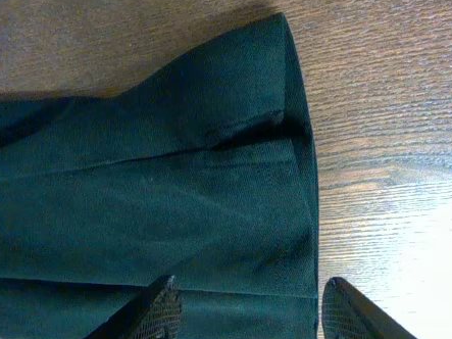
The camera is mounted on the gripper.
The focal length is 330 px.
| the garment at (97, 194) offset from the gripper tips along pointing direction | 11.2 centimetres |
| lateral move to align with the garment at (97, 194) | left: 9.7 centimetres |
